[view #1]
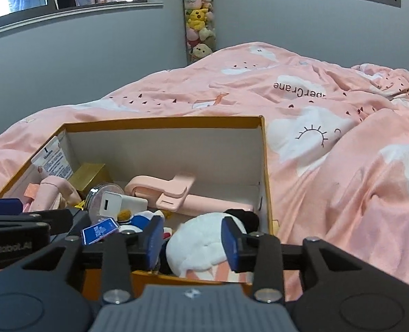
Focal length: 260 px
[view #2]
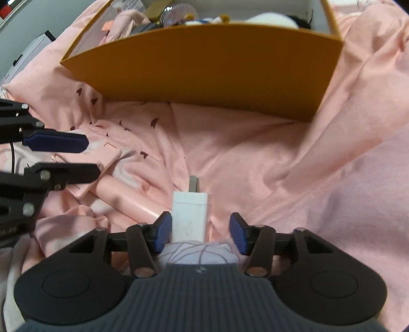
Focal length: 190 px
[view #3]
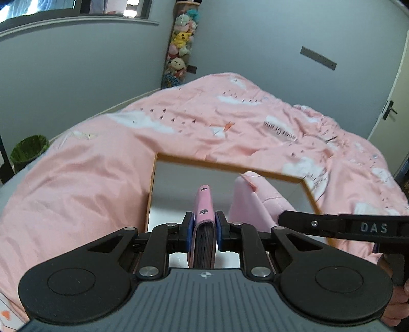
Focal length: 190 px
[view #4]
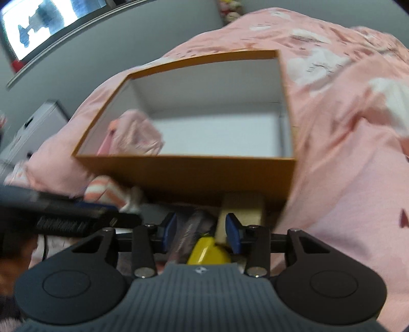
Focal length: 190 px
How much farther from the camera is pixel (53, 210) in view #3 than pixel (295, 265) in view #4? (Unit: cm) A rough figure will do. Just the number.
13
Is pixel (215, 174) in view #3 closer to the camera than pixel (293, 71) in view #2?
No.
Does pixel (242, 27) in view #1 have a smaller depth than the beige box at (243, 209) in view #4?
No.
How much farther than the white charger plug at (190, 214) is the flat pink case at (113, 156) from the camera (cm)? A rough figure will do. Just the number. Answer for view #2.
7
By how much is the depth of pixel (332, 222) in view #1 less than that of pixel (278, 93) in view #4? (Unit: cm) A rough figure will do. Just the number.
8
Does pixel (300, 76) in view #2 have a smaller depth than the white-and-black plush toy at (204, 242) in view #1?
Yes.
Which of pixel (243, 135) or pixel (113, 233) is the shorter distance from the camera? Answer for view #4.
pixel (113, 233)
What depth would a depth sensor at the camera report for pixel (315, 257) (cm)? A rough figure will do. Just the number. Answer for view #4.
6
